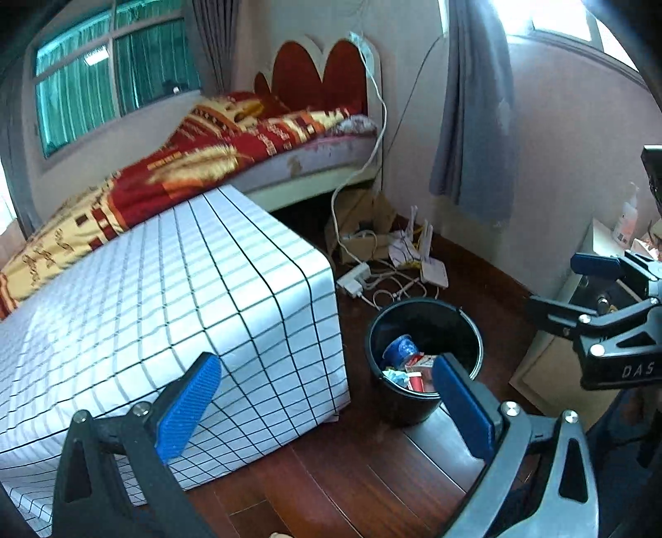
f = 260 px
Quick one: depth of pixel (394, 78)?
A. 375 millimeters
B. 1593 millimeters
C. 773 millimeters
C.
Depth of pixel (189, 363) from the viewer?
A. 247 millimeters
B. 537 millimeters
A.
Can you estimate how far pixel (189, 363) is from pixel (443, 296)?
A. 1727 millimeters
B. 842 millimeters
B.
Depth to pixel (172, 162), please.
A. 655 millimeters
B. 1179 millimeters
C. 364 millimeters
A.
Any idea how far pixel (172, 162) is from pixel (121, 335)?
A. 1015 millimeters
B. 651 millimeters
B.
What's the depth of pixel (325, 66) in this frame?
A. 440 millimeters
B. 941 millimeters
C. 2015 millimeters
B.
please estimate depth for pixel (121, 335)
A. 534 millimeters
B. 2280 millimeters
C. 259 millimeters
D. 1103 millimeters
C.
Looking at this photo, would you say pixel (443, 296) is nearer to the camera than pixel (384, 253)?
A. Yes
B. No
A.
